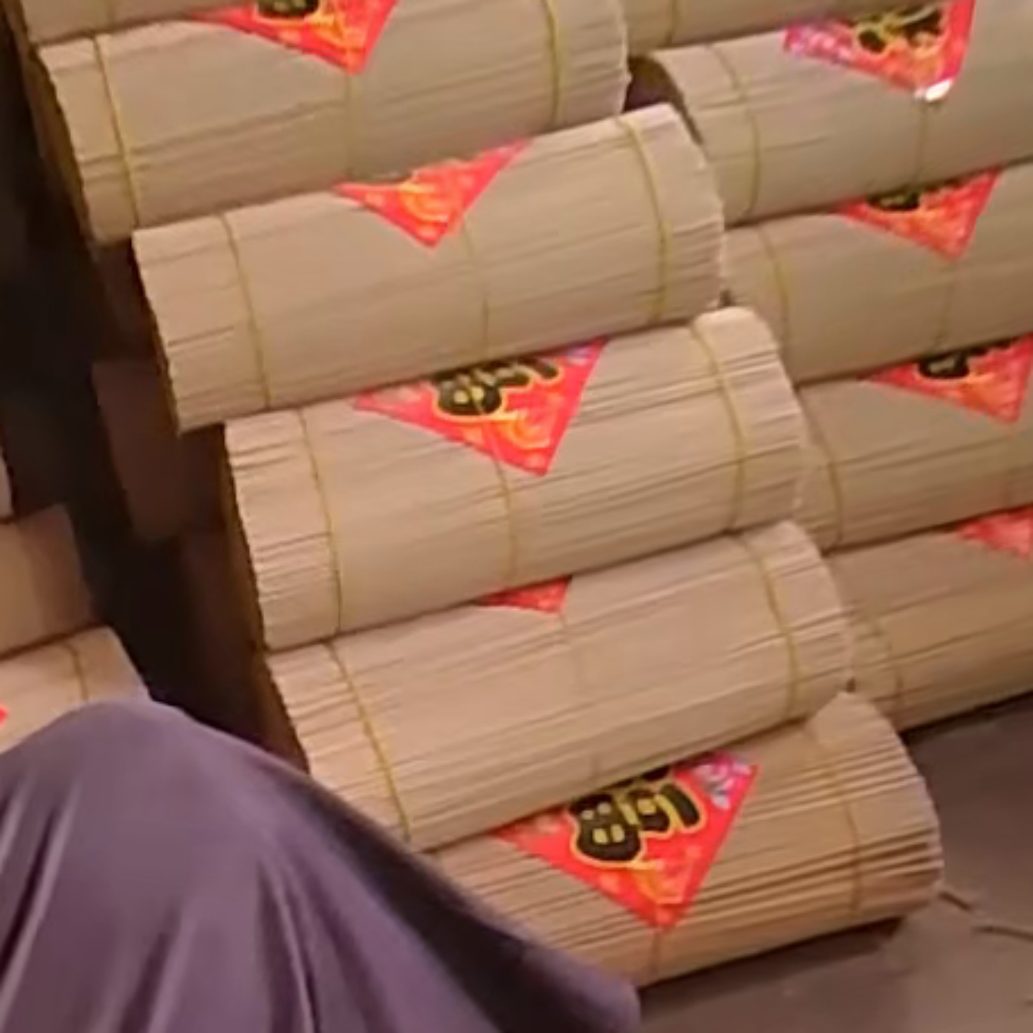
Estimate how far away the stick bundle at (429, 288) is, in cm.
77.5
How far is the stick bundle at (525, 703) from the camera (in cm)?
77.1
